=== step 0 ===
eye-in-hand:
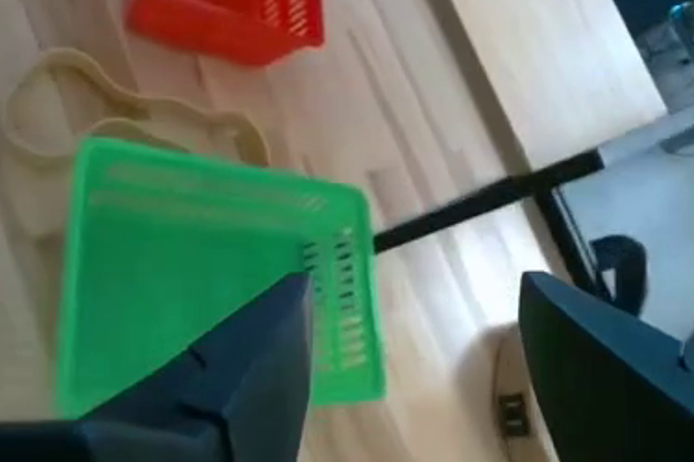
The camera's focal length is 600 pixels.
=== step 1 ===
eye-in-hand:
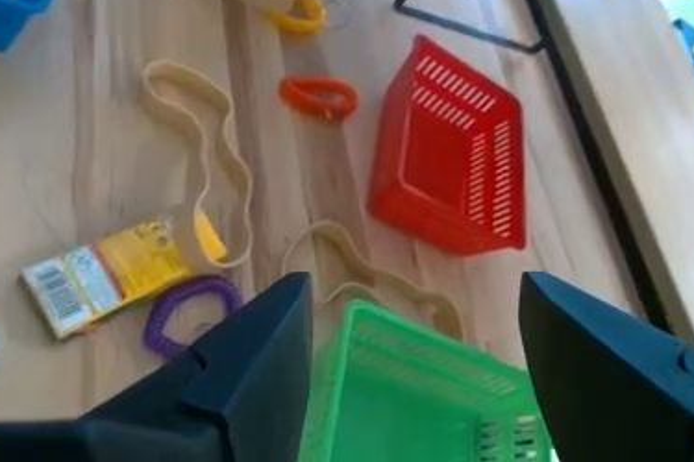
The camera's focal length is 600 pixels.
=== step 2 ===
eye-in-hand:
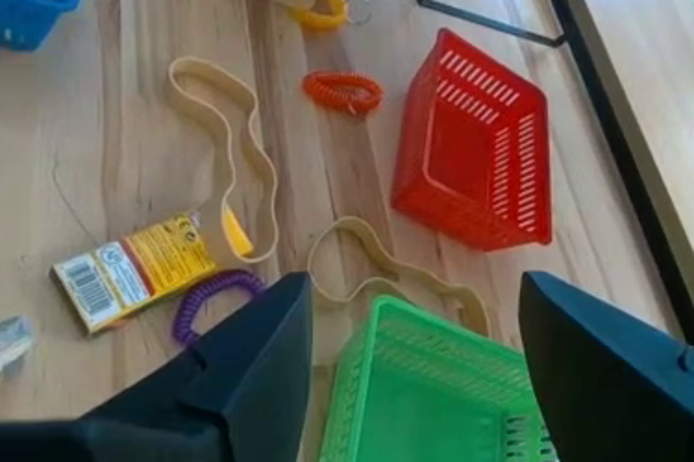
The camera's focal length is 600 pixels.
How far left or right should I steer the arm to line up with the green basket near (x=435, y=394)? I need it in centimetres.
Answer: right: 2.8 centimeters
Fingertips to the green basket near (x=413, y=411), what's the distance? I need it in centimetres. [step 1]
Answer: 29.1 centimeters
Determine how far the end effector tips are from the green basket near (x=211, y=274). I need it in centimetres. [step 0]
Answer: 23.7 centimeters
